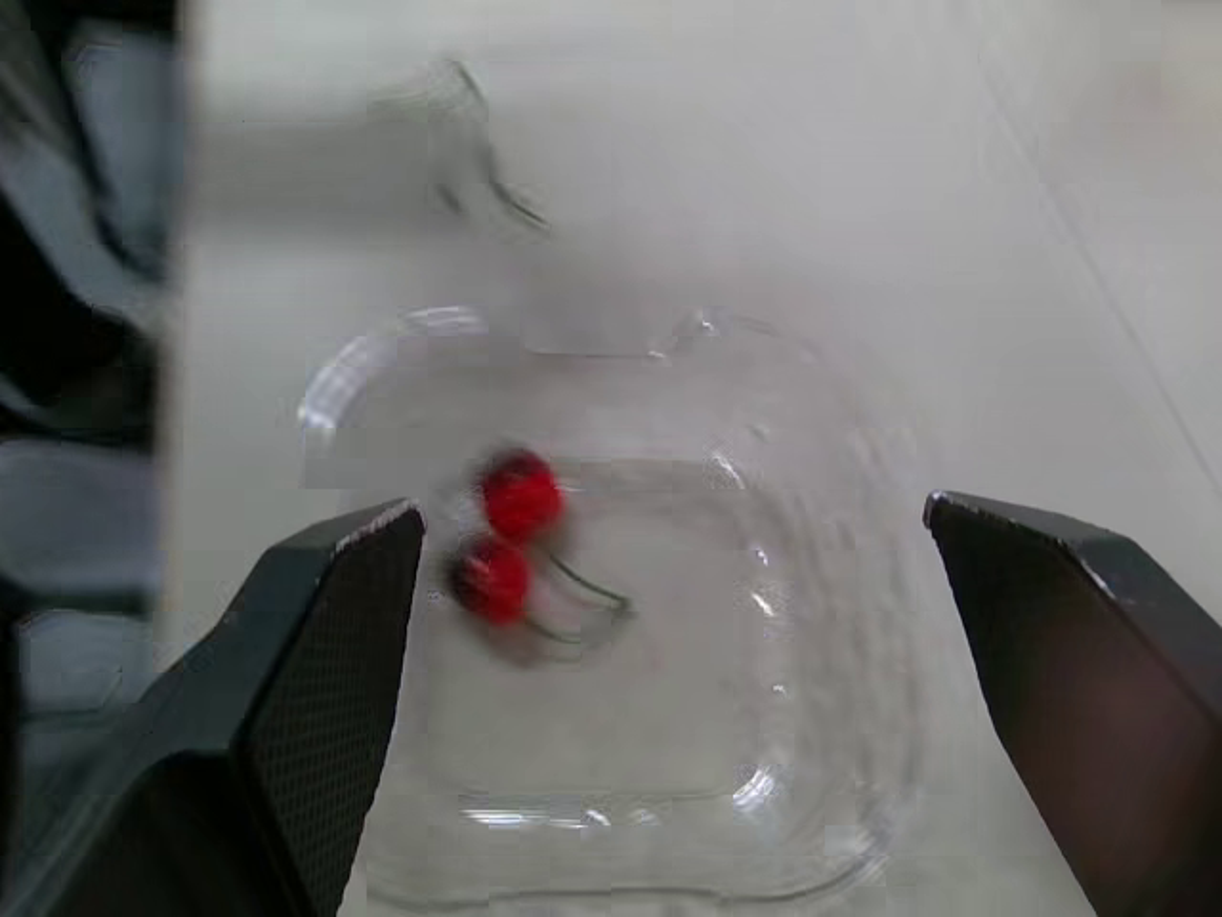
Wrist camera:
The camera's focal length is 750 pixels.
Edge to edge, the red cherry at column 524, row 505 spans 2.6cm.
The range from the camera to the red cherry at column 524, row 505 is 25.0cm.
